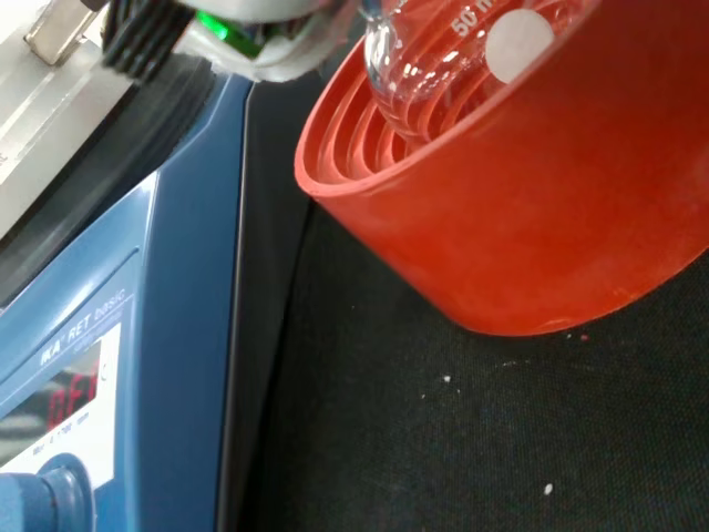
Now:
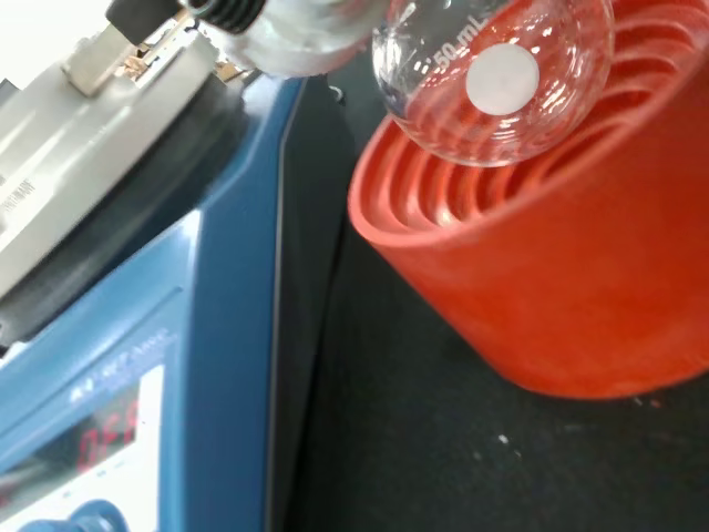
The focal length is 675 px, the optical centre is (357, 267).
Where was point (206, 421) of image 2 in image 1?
[162, 374]
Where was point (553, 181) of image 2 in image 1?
[463, 119]
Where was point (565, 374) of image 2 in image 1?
[500, 313]
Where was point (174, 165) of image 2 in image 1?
[137, 130]
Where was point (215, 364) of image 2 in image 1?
[172, 319]
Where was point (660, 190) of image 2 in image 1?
[568, 124]
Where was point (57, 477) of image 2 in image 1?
[29, 435]
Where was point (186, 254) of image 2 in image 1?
[144, 214]
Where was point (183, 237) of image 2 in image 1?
[141, 198]
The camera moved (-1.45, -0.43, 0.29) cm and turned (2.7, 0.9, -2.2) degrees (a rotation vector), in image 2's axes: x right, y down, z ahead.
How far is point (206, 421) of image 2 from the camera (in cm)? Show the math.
In image 1: (162, 374)
Lens distortion: small
Corrected for the turn = (162, 374) rotated by (-2.7, -0.9, 2.2) degrees = (144, 400)
Disparity in x = 144 − 206 = -62 px
Pixels from centre = 144 − 357 = -213 px
Depth = (focal length × move right − pixels from centre × move ahead) ÷ disparity = (675 × (-1.45) − (-213) × 0.29) ÷ (-62) = (-978.75 − (-61.77)) ÷ (-62) = -916.98 ÷ (-62) = 14.8 cm
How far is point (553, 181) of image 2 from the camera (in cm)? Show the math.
In image 1: (463, 119)
Lens distortion: small
Corrected for the turn = (463, 119) rotated by (-2.7, -0.9, 2.2) degrees = (456, 156)
Disparity in x = 456 − 553 = -97 px
Pixels from centre = 456 − 357 = 99 px
Depth = (focal length × move right − pixels from centre × move ahead) ÷ disparity = (675 × (-1.45) − 99 × 0.29) ÷ (-97) = (-978.75 − 28.71) ÷ (-97) = -1007.46 ÷ (-97) = 10.4 cm
